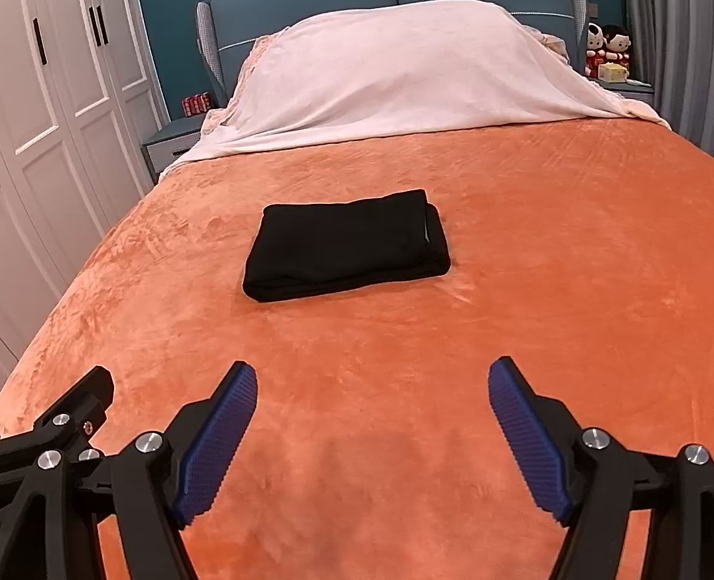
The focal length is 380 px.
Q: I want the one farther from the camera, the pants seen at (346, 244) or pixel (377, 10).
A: pixel (377, 10)
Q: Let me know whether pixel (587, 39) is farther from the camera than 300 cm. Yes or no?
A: no
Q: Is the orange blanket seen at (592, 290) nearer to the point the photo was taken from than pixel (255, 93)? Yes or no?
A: yes
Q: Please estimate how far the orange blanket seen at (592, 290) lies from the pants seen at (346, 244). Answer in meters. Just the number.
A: 0.379
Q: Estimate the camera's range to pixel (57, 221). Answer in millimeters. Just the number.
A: 1192
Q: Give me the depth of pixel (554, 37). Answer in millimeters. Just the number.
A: 1276
